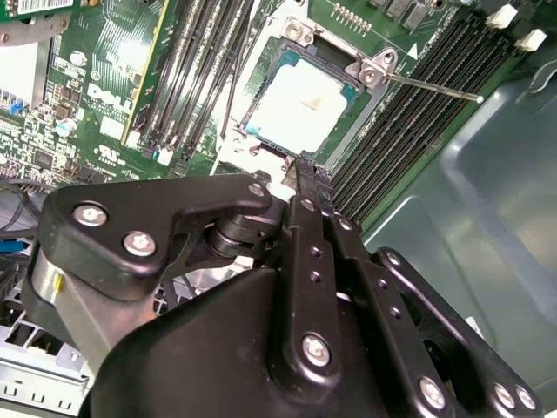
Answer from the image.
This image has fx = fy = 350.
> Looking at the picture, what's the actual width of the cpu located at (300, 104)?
Probably around 4.3 cm.
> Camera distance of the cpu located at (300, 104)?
It's 19.2 cm away.
